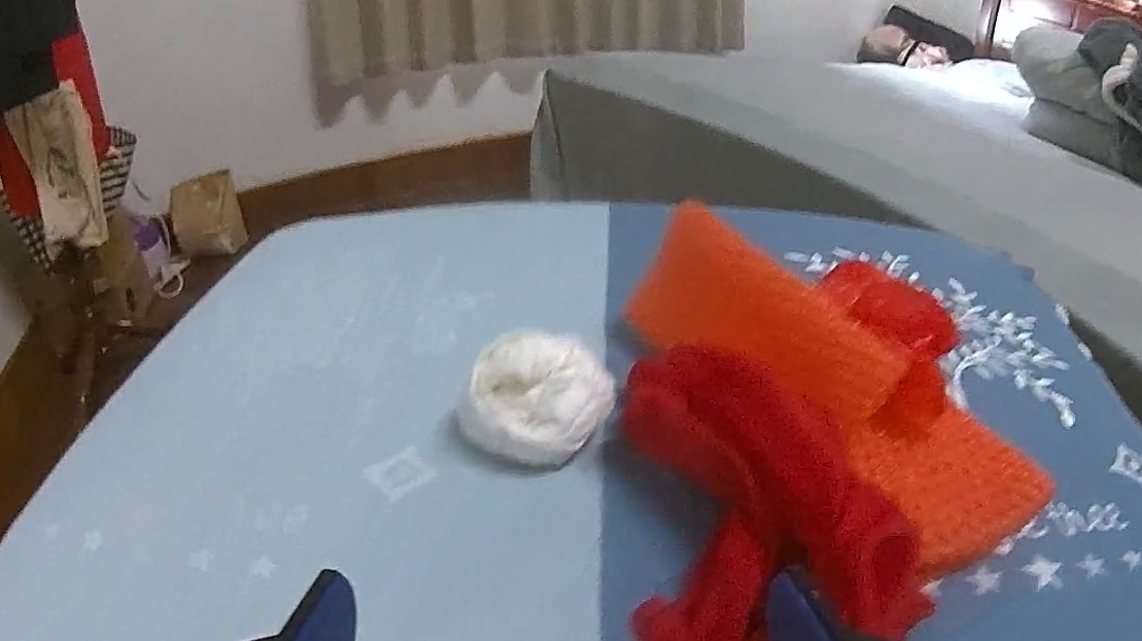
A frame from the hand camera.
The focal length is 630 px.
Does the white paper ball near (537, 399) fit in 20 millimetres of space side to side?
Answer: no
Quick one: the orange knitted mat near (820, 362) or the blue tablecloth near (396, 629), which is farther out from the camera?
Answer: Comparing the orange knitted mat near (820, 362) and the blue tablecloth near (396, 629), the more distant object is the orange knitted mat.
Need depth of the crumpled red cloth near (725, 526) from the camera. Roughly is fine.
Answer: The camera is separated from the crumpled red cloth near (725, 526) by 180 millimetres.
